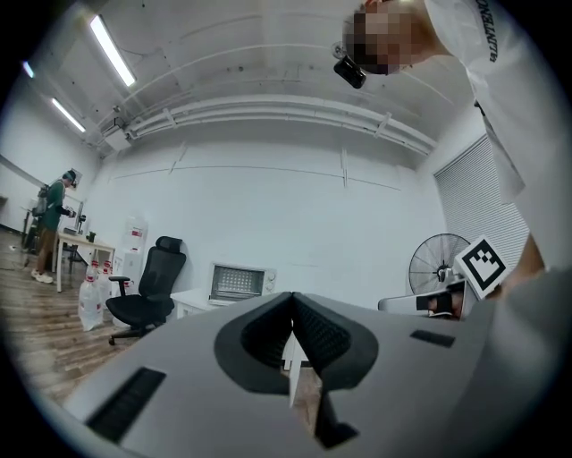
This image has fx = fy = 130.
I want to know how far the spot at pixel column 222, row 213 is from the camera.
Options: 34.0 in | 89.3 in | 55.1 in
55.1 in

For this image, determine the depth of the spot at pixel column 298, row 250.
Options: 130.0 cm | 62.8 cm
130.0 cm

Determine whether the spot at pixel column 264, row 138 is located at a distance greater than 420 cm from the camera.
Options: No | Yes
No

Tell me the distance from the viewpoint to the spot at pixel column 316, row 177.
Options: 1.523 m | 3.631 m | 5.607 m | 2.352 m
1.523 m

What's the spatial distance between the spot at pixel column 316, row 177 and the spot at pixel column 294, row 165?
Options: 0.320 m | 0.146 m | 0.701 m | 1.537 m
0.320 m

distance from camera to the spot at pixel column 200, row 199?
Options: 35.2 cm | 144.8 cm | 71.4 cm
144.8 cm

